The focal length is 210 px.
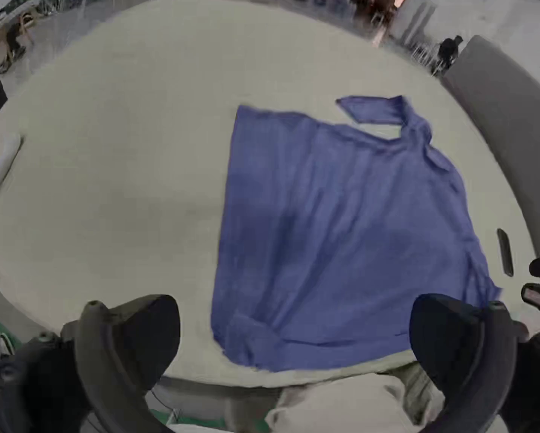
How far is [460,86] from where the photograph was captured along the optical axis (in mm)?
806

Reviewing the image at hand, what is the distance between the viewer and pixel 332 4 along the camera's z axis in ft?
11.46

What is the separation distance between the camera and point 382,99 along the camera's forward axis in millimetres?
539

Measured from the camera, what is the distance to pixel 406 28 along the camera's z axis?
3.44 meters

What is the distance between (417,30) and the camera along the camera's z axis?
3.35m

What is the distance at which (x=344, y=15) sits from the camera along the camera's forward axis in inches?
144.08

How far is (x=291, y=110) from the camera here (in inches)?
15.85

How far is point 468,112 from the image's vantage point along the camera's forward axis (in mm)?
784
